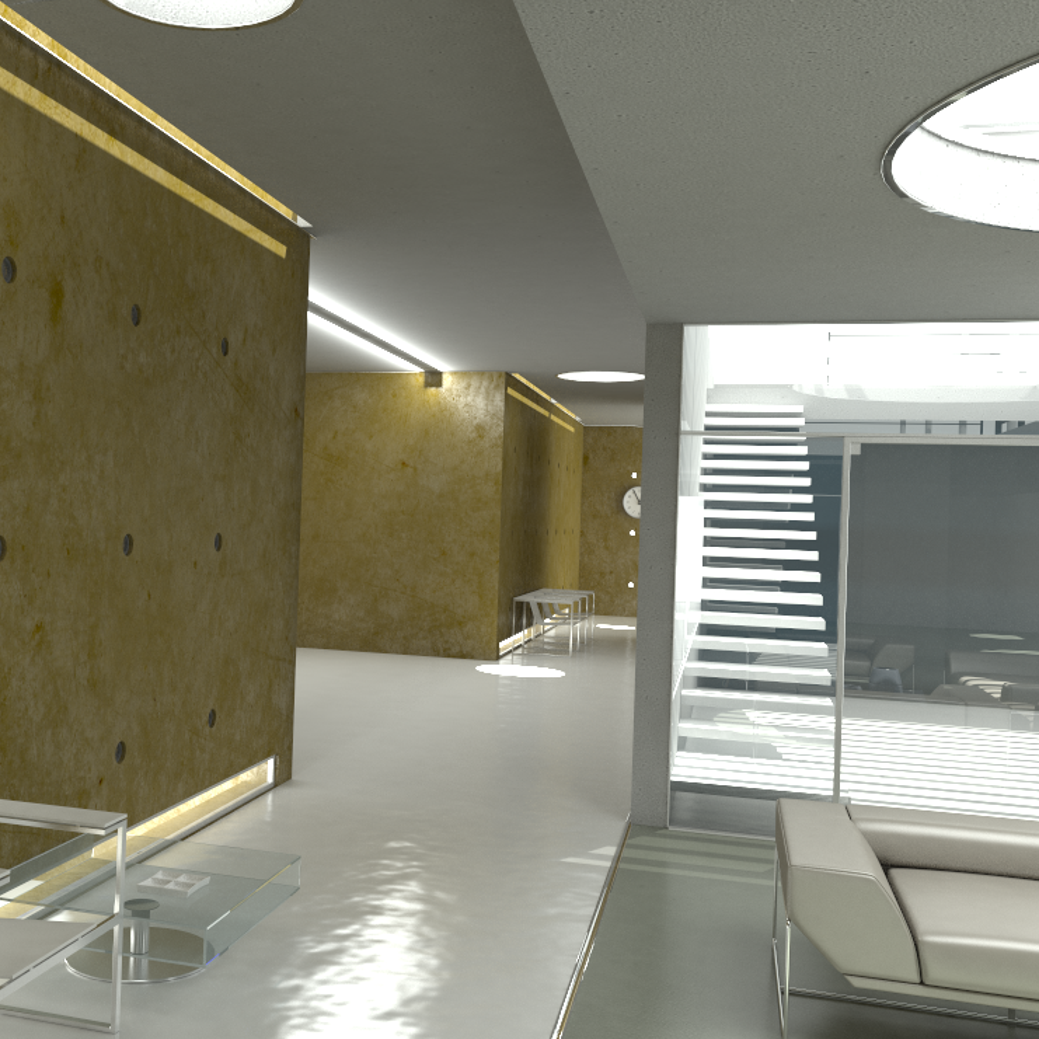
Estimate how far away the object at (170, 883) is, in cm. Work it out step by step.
Endpoints: (138, 885), (210, 876)
Actual size ≈ 25.1 cm
Size in the image = sqrt((210 - 138)^2 + (885 - 876)^2) = 73 px
Focal length ≈ 1240 px
Depth = focal length * actual size / size in the image = 1240 * 25.1 / 73 = 426.4 cm
